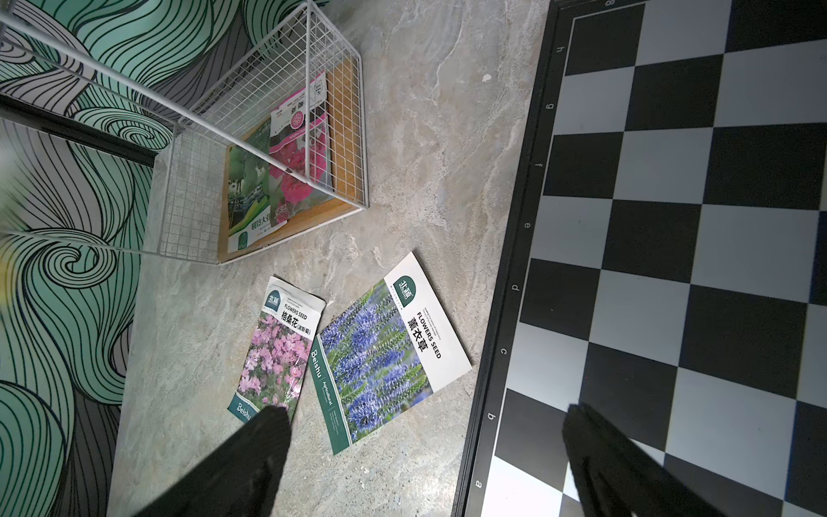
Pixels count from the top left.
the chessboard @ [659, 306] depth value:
16cm.
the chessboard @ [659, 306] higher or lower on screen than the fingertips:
Higher.
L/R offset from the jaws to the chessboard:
Right by 13cm.
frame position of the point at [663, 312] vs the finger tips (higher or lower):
Higher.
